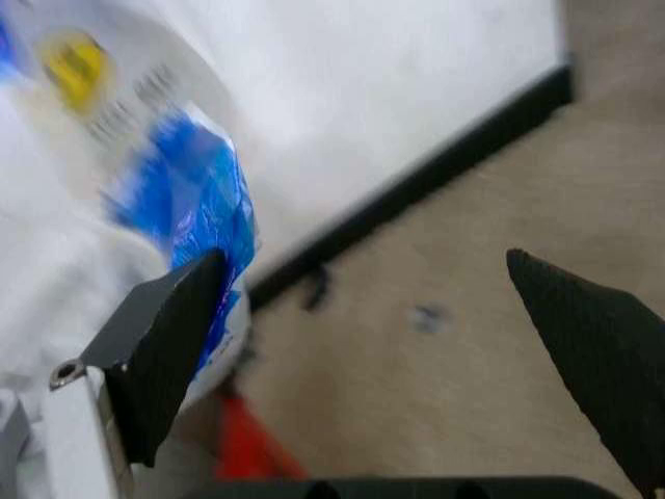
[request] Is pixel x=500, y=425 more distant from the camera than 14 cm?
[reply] Yes
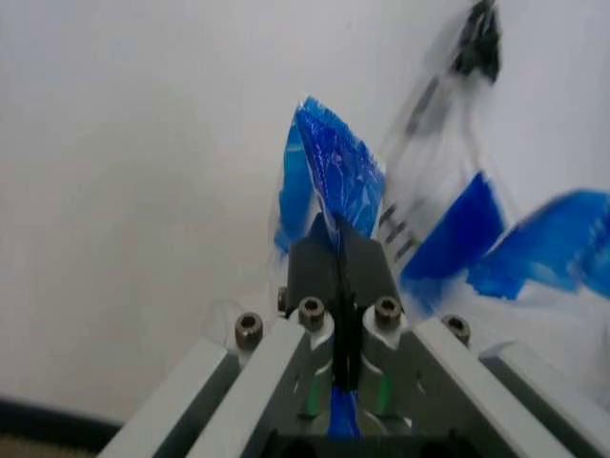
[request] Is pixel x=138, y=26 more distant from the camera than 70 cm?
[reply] No
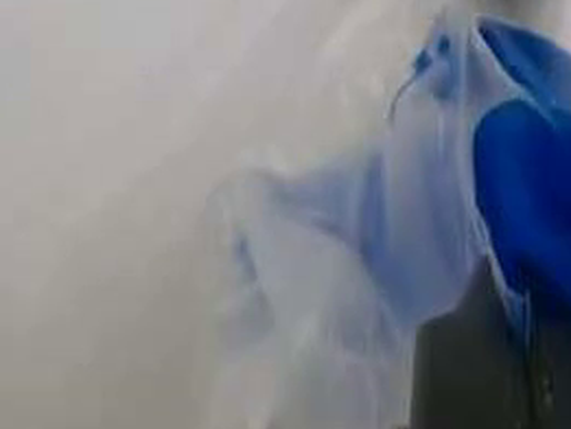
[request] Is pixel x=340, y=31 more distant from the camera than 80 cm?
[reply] No
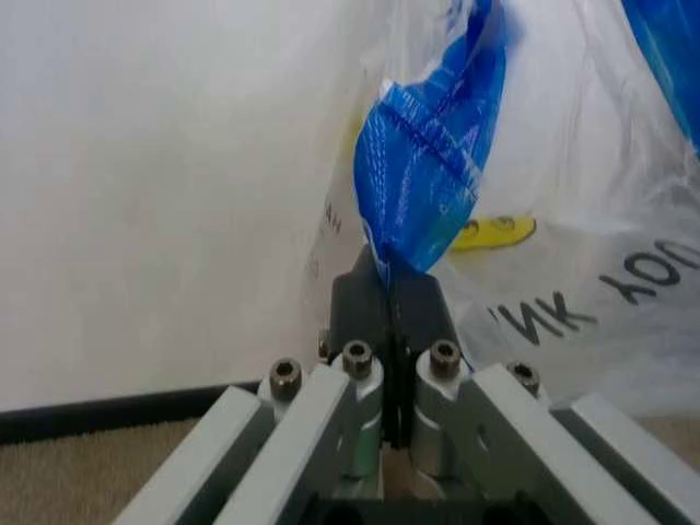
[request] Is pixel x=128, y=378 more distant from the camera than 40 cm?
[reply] Yes
